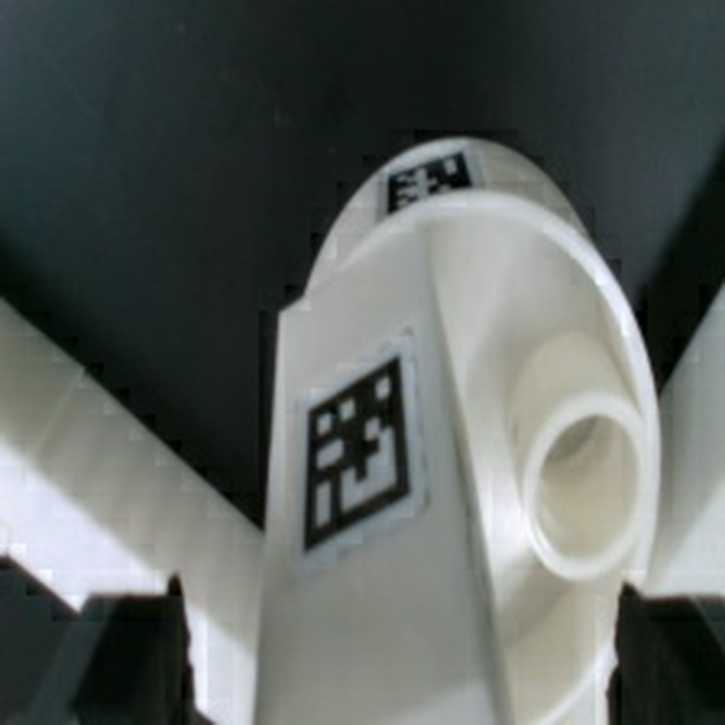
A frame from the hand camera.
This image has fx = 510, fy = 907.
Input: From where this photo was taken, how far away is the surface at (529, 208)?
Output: Roughly 4in.
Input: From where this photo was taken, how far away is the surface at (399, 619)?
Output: Roughly 3in.
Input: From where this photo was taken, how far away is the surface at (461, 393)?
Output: Roughly 6in.
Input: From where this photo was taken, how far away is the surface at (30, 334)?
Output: Roughly 6in.
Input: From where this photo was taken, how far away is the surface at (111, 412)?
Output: Roughly 6in.
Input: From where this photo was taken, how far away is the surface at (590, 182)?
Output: Roughly 6in.
